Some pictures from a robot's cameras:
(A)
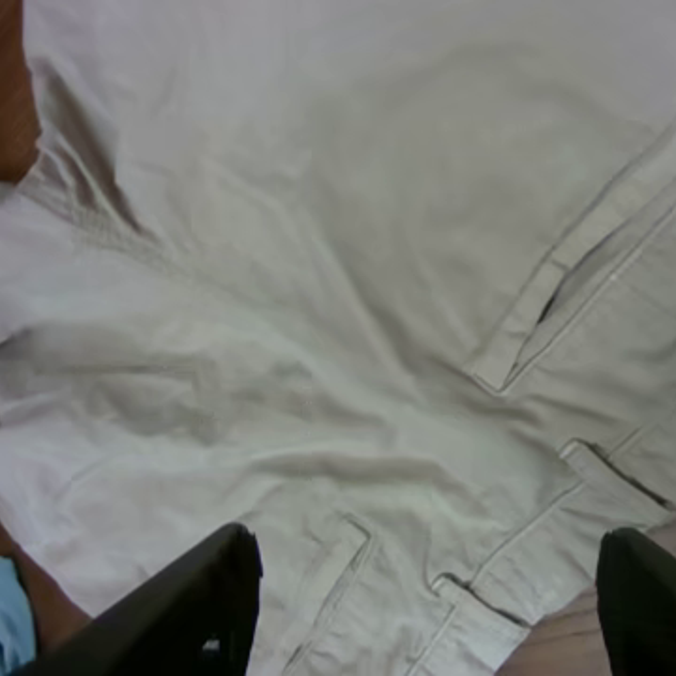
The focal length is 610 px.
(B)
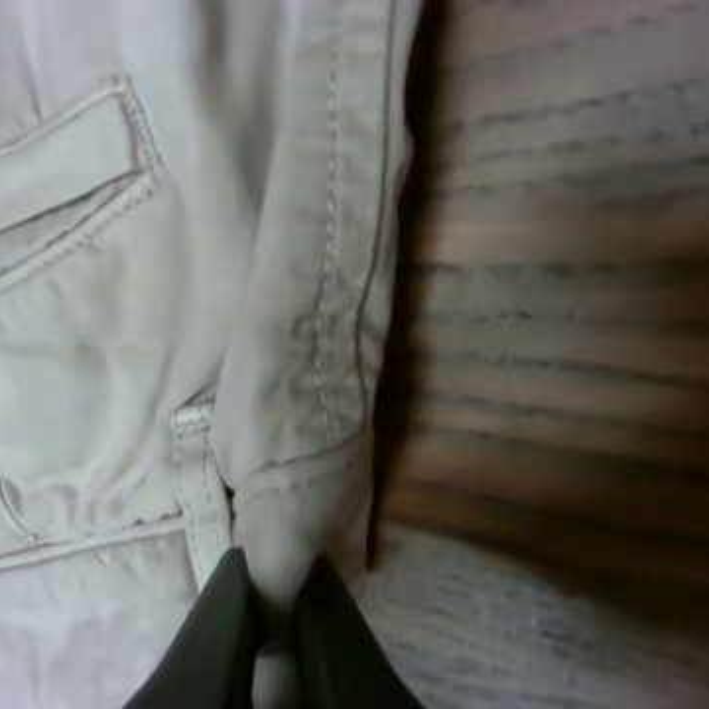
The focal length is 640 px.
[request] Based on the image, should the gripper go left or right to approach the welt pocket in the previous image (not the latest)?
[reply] right
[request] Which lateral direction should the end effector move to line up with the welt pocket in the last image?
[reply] left
